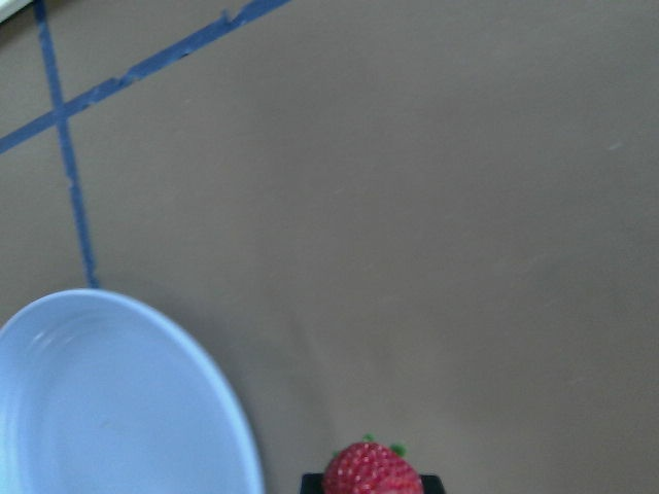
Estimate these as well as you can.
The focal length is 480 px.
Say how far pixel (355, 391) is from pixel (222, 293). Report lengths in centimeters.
From pixel (355, 391) to pixel (222, 293) it is 9 cm.
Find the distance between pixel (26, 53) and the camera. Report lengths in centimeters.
In this image, the depth of pixel (26, 53) is roughly 31 cm.
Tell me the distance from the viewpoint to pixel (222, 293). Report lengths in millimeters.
The depth of pixel (222, 293) is 250 mm.
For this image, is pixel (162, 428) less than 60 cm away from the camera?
Yes
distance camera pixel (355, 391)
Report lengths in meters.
Pixel (355, 391) is at a depth of 0.22 m.
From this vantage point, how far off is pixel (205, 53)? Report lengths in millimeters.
The range from the camera to pixel (205, 53) is 257 mm.
